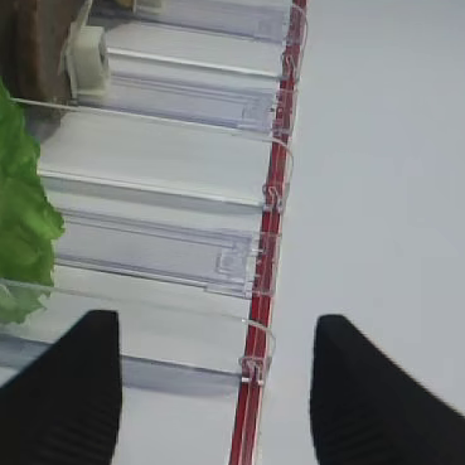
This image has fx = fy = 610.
Prompt: how far left or right do the fingers have to go to be in line with the lettuce
Response: Best guess: 9.1cm left.

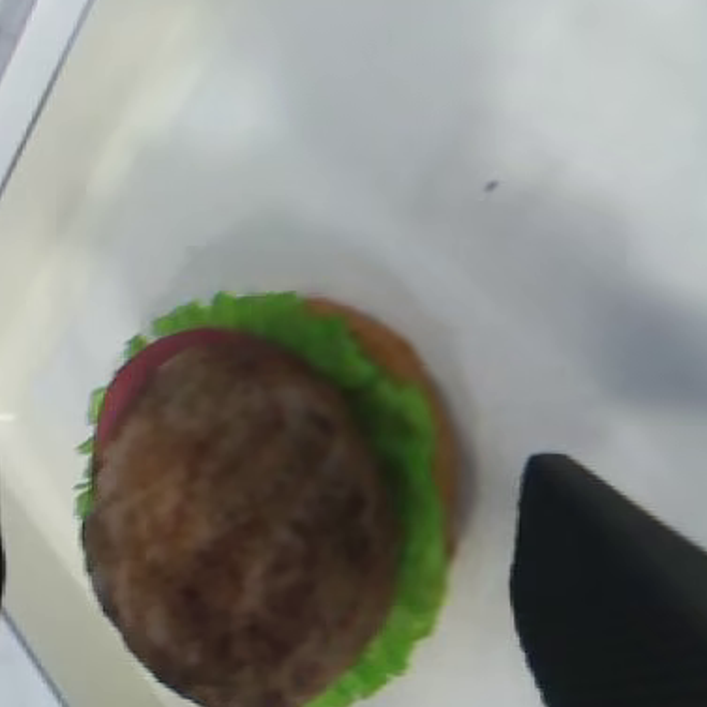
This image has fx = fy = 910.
Prompt: how far left or right do the fingers have to go to be in line with the patty at 242,527
Response: Best guess: 0.6cm left.

